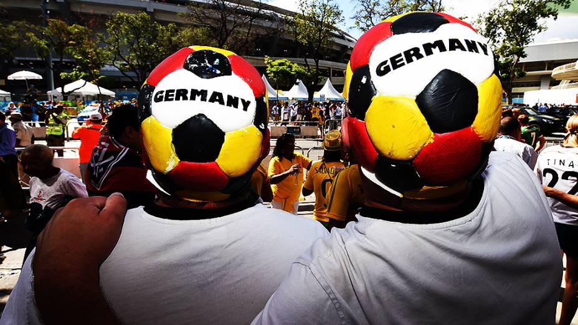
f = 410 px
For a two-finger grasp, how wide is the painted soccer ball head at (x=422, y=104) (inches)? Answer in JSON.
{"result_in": 9}
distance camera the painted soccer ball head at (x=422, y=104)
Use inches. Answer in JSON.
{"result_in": 24}
